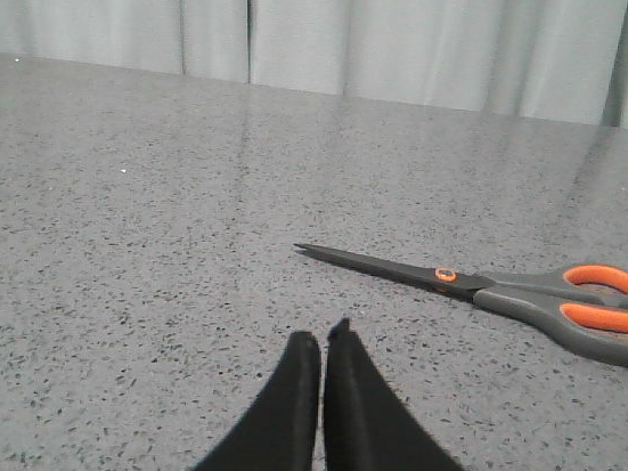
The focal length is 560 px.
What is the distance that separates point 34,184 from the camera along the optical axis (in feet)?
1.149

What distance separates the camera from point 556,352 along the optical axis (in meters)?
0.255

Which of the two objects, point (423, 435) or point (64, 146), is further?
point (64, 146)

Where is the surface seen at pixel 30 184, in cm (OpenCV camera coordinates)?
(-17.3, -3.2, 34.9)

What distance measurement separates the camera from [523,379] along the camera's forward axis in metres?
0.237

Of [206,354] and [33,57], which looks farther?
[33,57]

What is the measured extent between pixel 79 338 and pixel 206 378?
0.057 m

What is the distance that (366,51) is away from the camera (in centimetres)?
59.8

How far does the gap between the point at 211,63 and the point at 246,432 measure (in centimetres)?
57.3

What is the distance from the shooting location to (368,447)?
74mm

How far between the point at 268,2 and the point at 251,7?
0.019 metres

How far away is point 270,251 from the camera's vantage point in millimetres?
306

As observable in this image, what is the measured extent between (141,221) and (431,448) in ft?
0.895

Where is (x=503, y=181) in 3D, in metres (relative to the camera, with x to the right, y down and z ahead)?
(0.147, -0.042, 0.435)

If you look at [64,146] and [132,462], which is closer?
[132,462]

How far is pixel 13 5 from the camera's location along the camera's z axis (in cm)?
59.4

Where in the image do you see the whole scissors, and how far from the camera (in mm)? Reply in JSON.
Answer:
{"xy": [506, 299], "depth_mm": 273}

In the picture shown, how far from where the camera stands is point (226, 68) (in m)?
0.603
